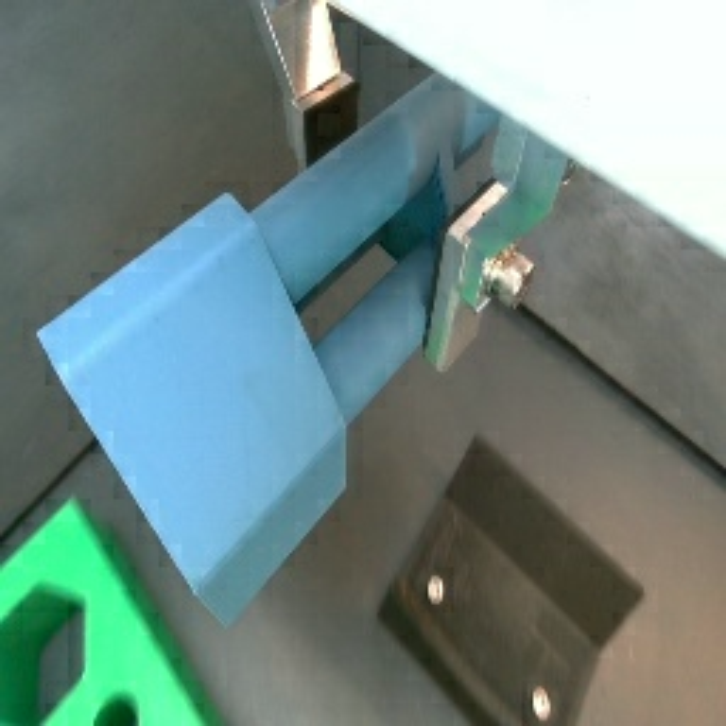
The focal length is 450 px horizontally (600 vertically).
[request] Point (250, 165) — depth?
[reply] 14.5 in.
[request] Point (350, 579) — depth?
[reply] 11.5 in.
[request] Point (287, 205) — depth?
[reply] 4.9 in.
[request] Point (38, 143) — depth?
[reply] 11.1 in.
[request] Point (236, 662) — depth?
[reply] 10.7 in.
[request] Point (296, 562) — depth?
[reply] 11.7 in.
